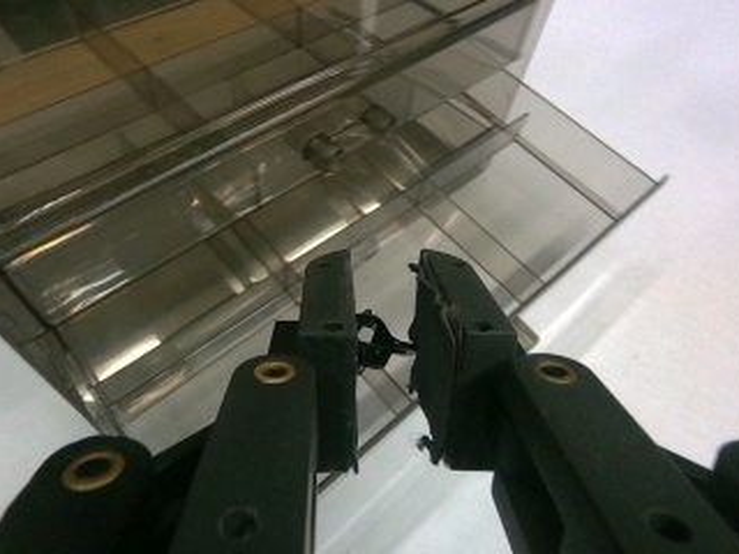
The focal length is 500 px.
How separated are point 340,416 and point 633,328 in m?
0.21

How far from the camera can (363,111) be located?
171mm

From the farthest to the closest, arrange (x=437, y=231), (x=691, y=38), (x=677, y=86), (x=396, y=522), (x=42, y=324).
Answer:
(x=691, y=38) > (x=677, y=86) > (x=437, y=231) > (x=396, y=522) > (x=42, y=324)

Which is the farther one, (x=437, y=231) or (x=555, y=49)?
(x=555, y=49)

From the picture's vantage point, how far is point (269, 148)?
151 mm

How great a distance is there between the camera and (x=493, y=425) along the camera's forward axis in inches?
2.81

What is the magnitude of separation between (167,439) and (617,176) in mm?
218

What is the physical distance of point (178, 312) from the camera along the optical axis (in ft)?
0.71

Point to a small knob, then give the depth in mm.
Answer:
[324,146], 162 mm

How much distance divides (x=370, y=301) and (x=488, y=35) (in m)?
0.12

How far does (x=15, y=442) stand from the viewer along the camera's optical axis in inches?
7.09

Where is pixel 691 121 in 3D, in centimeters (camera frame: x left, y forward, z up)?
(-21.3, 34.5, 10.3)

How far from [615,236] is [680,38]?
23.9 centimetres

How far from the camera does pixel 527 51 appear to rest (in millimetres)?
234

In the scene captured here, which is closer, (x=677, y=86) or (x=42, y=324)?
(x=42, y=324)

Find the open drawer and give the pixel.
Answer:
(333, 229)

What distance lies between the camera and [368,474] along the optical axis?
7.54 inches

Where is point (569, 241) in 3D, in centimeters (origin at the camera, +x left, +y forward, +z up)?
(-10.5, 27.1, 1.9)

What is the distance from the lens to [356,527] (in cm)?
18.0
